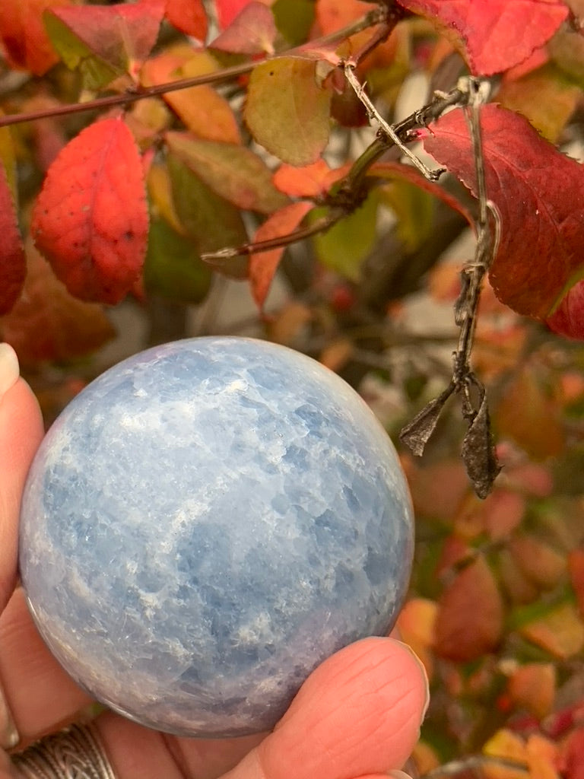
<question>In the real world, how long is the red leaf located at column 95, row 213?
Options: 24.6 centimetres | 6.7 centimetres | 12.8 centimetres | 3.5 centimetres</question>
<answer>3.5 centimetres</answer>
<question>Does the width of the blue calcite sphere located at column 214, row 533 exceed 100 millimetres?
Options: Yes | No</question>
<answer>No</answer>
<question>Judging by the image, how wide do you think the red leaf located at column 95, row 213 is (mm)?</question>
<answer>22 millimetres</answer>
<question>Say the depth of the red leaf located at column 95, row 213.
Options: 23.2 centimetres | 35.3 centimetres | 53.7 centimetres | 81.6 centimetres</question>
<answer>23.2 centimetres</answer>
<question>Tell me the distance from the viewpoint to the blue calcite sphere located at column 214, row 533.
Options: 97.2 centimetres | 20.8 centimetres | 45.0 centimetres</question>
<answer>20.8 centimetres</answer>
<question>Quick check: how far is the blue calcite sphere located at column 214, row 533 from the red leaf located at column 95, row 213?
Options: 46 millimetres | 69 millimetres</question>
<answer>69 millimetres</answer>
